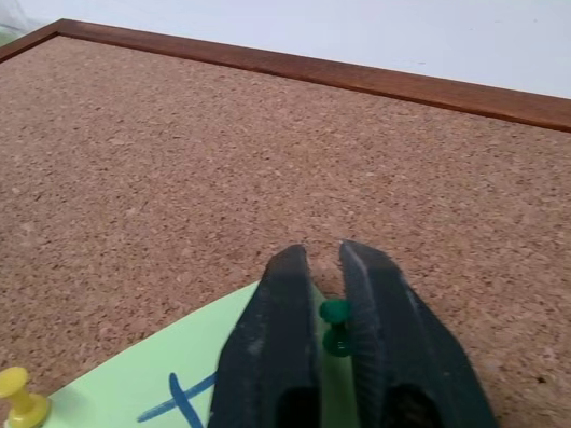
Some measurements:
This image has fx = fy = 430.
the green pin located at (333, 327) distance from lens: 9.2 centimeters
more remote of the spot at (318, 159) and the spot at (7, 308): the spot at (318, 159)
the spot at (319, 199) z distance from camera: 13.3 centimeters
proximity winner the spot at (407, 225) vs the spot at (47, 44): the spot at (407, 225)
